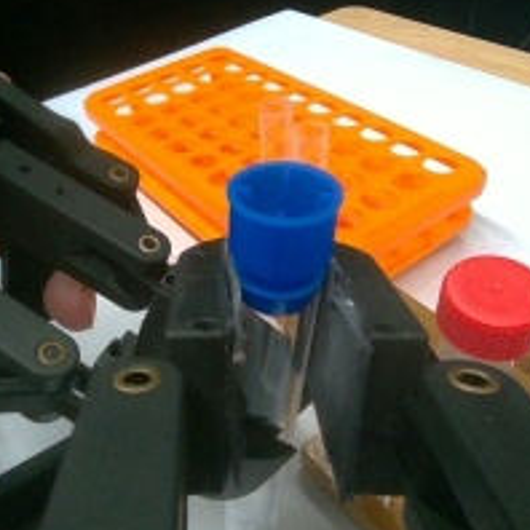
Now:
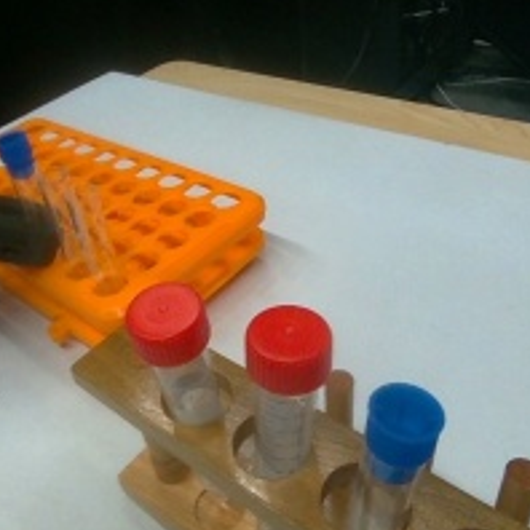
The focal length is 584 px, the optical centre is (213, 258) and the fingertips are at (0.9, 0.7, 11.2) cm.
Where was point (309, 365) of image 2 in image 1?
out of view
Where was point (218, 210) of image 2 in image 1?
[431, 174]
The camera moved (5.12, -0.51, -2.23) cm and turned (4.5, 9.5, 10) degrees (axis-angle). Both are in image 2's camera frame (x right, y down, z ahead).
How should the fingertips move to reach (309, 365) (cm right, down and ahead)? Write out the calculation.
Same point in image 1: out of view, so can't triangulate
Estimated depth ≈ 13.1 cm
Right of the camera = (x - centre x) * depth / focal length = (309 - 213) * 13.1 / 584 = 2.2 cm
Down from the camera = (y - centre y) * depth / focal length = (365 - 258) * 13.1 / 584 = 2.4 cm
Offset = (right, down, depth) - fingertips = (2.2, 2.4, 13.1) - (0.9, 0.7, 11.2) = (1.3, 1.7, 1.9) cm
If I closed now, would that point be between the fingertips? no
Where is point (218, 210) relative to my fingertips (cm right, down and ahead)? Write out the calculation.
Same point in image 1: (431, 174)
Lens distortion: small
Without the rotation = (431, 174) rotated by (-4.5, -9.5, -10) degrees = (312, 197)
Parallax in x = 312 - 218 = 94 px
Pixels from centre = 312 - 213 = 99 px
Depth = (focal length * move right - pixels from centre * move ahead) / parallax = (584 * 5.12 - 99 * (-2.23)) / 94 = (2990.08 - (-220.77)) / 94 = 3210.85 / 94 = 34.2 cm
Right of the camera = (x - centre x) * depth / focal length = (218 - 213) * 34.2 / 584 = 0.3 cm
Down from the camera = (y - centre y) * depth / focal length = (210 - 258) * 34.2 / 584 = -2.8 cm
Offset = (right, down, depth) - fingertips = (0.3, -2.8, 34.2) - (0.9, 0.7, 11.2) = (-0.6, -3.5, 23.0) cm
If I closed now, would that point be between the fingertips? no
